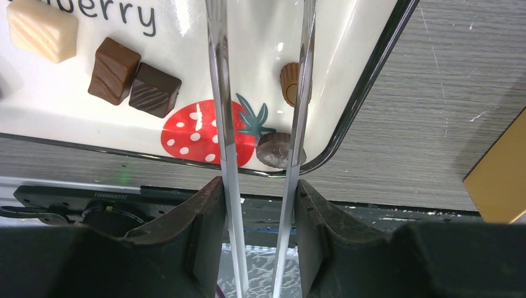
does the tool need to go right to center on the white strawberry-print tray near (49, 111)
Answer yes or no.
No
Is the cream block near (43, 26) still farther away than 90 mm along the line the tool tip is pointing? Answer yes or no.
No
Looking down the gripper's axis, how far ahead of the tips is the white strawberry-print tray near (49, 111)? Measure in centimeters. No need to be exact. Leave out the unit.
7
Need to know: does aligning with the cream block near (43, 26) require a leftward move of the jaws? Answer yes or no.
Yes
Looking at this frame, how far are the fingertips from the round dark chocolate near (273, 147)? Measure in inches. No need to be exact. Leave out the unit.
2
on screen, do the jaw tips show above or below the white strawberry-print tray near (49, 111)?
Below
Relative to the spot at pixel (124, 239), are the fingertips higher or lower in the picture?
Higher
